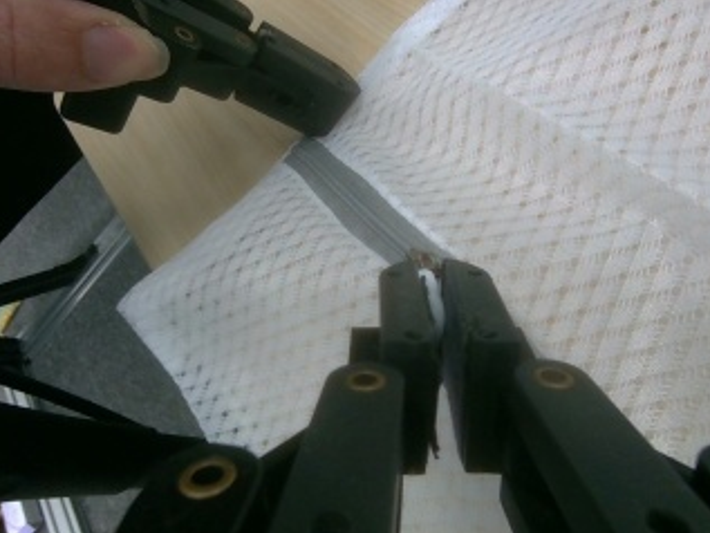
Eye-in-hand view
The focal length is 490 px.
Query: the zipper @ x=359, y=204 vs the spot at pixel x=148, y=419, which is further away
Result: The spot at pixel x=148, y=419
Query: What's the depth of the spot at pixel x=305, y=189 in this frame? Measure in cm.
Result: About 18.2 centimeters
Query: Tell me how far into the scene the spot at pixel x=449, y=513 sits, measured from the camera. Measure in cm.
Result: About 13.6 centimeters
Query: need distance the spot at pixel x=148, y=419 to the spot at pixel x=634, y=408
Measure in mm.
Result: About 1143 millimeters
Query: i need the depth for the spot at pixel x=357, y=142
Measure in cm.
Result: About 18.3 centimeters
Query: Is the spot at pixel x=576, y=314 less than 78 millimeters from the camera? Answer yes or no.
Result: No
